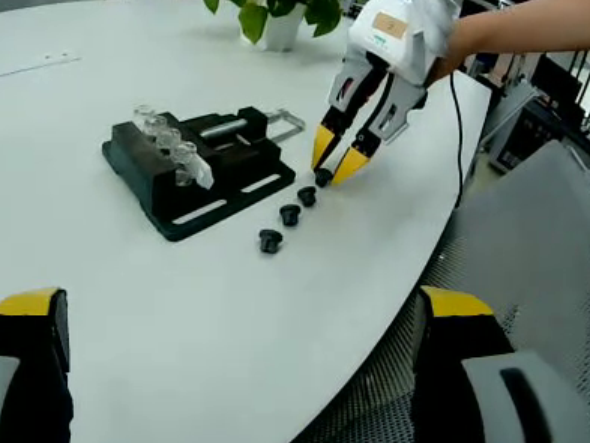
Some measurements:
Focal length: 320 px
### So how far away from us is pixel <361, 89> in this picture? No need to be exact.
11 in

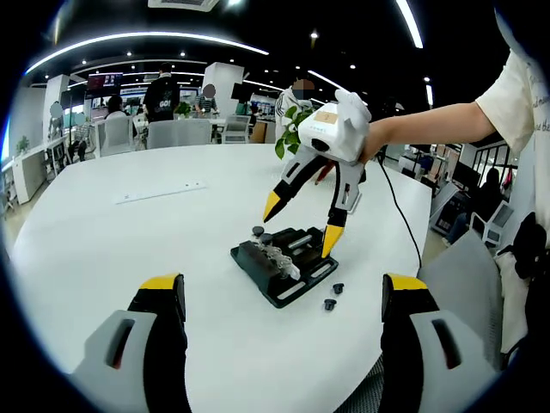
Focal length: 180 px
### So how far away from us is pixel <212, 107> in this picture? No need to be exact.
143 in

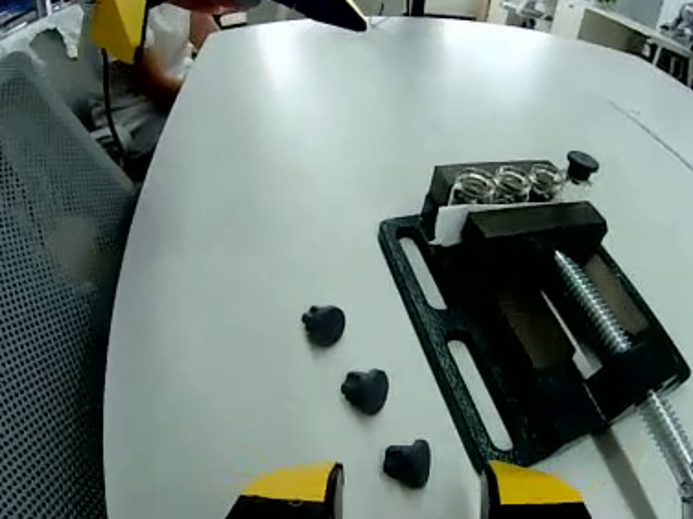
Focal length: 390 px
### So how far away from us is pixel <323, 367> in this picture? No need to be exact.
7 in

